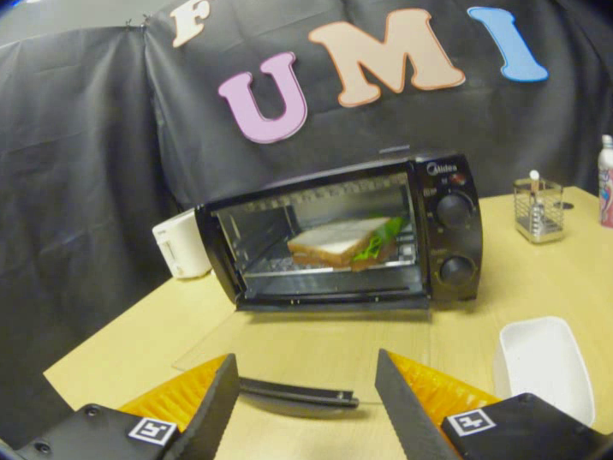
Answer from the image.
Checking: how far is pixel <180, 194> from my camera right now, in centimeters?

Maybe 103.2 cm.

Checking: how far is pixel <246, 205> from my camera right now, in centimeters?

Maybe 34.7 cm.

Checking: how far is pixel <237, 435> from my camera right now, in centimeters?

Maybe 19.2 cm.

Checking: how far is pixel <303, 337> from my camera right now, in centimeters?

Maybe 32.6 cm.

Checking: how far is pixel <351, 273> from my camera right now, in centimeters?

Maybe 34.9 cm.

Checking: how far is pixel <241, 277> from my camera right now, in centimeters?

Maybe 38.7 cm.

